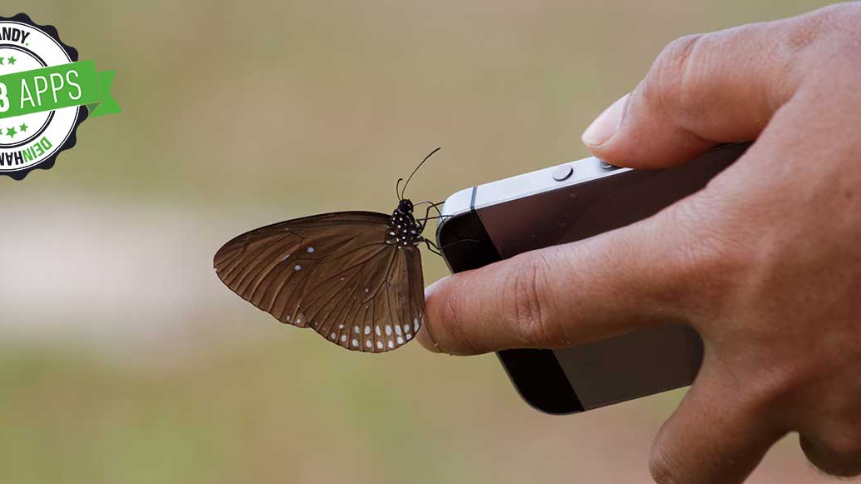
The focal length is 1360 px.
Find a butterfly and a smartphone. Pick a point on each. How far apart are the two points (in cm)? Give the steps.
Butterfly: pixel (336, 271), depth: about 33.9 cm
Smartphone: pixel (572, 221), depth: about 32.4 cm
Gap across the image: about 5.8 cm
Depth gap = 33.9 - 32.4 = 1.5 cm
Total distance = sqrt(gap across the image^2 + depth gap^2) = sqrt(5.8^2 + 1.5^2) = 6.0 cm
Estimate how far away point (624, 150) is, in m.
0.312
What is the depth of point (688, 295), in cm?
28.4
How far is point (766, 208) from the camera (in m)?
0.274
